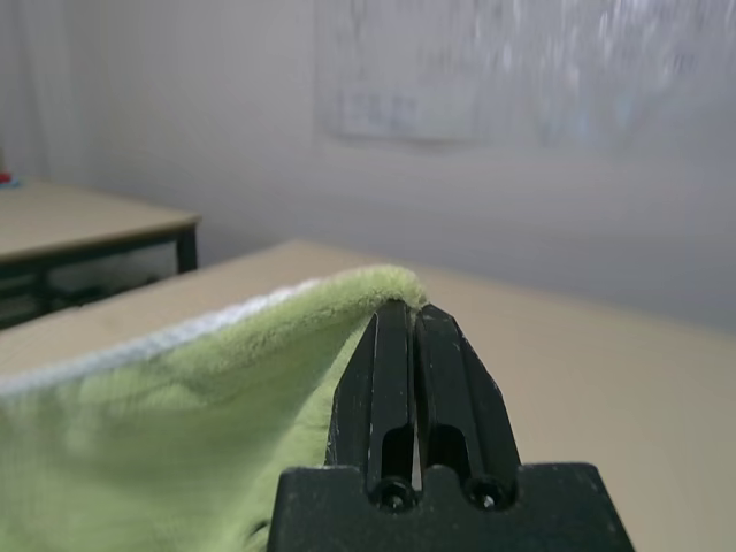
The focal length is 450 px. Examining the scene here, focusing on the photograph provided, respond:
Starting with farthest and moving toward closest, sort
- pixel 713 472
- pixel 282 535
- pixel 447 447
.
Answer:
pixel 713 472, pixel 447 447, pixel 282 535

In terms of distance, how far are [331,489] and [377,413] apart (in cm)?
2.0

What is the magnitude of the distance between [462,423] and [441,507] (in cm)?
1.9

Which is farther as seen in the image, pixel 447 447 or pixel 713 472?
pixel 713 472

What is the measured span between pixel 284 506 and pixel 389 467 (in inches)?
0.89

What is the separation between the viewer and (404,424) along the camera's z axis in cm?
7.9

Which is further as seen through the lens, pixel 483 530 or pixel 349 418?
pixel 349 418

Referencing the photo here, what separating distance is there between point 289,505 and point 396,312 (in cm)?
6.0

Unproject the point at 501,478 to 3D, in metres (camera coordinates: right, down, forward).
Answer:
(0.021, 0.030, 0.068)

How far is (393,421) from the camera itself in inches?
3.13

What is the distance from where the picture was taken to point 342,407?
0.084 meters

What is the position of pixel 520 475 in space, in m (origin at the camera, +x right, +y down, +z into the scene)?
(0.023, 0.028, 0.065)

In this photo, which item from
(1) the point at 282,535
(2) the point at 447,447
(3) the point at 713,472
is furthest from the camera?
(3) the point at 713,472

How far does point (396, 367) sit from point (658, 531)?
35.0 centimetres

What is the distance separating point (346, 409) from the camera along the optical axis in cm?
8.4

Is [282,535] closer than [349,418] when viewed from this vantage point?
Yes

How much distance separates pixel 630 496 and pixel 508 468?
0.367m

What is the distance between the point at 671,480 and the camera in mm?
369

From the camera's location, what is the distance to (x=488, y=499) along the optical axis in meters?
0.066

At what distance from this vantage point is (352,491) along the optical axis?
0.063 meters

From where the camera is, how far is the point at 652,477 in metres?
0.370

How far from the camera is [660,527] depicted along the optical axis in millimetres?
328

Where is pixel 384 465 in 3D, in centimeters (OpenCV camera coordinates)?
(0.4, 3.1, 7.5)
